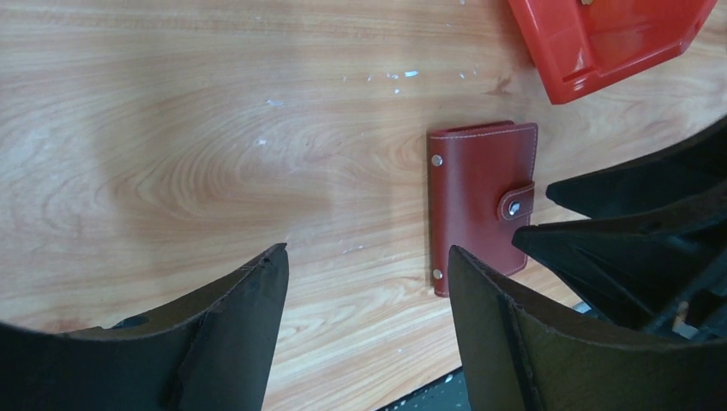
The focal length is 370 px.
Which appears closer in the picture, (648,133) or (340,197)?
(340,197)

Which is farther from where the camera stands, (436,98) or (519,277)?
(519,277)

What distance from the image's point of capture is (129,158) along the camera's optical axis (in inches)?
5.66

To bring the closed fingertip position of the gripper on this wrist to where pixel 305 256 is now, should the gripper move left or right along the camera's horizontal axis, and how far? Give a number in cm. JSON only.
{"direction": "left", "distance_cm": 3.2}

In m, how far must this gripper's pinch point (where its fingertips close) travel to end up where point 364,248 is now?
0.06

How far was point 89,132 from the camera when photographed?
5.34 inches

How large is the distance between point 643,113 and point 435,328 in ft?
0.95

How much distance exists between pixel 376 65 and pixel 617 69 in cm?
13.9

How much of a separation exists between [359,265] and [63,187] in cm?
13.8

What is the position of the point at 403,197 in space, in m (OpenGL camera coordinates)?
(0.019, 0.007, -0.219)

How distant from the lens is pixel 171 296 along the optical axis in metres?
0.16

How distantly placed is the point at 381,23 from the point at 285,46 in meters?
0.05

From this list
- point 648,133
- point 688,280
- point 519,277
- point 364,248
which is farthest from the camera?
point 648,133

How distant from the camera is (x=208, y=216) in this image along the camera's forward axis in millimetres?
164

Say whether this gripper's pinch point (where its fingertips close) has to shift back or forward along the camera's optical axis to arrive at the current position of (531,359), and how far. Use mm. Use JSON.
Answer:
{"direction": "back", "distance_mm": 77}

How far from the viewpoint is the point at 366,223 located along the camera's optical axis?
0.21 meters

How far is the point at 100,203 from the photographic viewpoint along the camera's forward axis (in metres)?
0.14

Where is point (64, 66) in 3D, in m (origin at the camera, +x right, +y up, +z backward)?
(-0.107, 0.050, -0.128)

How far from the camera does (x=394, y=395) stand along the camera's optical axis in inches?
9.87

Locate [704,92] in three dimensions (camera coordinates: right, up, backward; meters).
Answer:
(0.371, 0.129, -0.407)

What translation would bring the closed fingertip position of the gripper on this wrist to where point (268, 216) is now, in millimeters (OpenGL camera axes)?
(-48, 14, -29)

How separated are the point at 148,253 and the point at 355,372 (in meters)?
0.14

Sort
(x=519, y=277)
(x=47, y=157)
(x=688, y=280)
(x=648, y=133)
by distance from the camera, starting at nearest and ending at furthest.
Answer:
(x=47, y=157) → (x=688, y=280) → (x=519, y=277) → (x=648, y=133)

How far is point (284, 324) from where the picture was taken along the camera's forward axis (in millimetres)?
195

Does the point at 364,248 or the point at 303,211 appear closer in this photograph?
the point at 303,211

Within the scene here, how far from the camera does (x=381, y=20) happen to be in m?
0.19

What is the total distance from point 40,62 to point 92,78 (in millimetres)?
14
